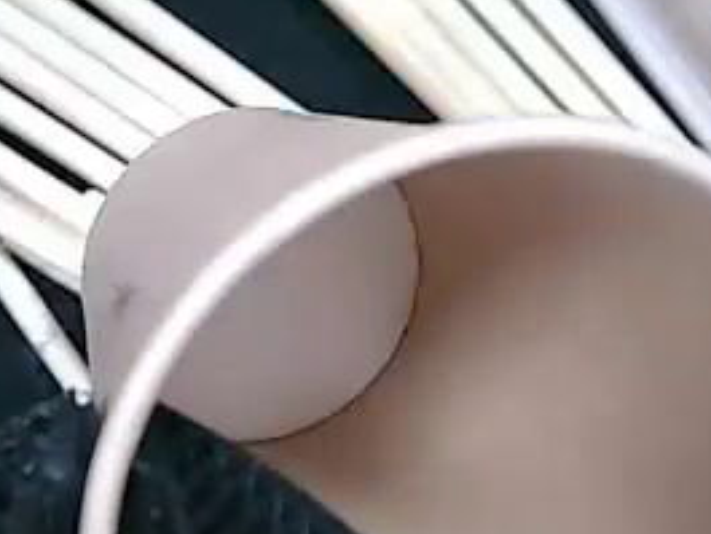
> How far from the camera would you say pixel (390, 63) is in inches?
8.6 inches
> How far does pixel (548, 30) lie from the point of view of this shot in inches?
8.8 inches
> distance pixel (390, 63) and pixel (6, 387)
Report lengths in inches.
3.5 inches
